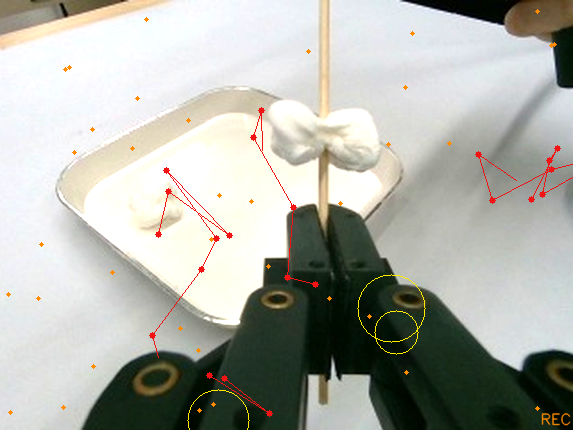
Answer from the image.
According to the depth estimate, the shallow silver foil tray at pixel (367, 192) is 9.0 in from the camera.
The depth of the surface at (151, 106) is 11.6 in.
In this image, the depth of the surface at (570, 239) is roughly 8.3 in.
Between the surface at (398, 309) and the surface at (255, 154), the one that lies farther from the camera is the surface at (255, 154).
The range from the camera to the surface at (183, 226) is 8.1 in.
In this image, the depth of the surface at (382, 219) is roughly 8.6 in.
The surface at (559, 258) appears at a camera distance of 7.9 in.
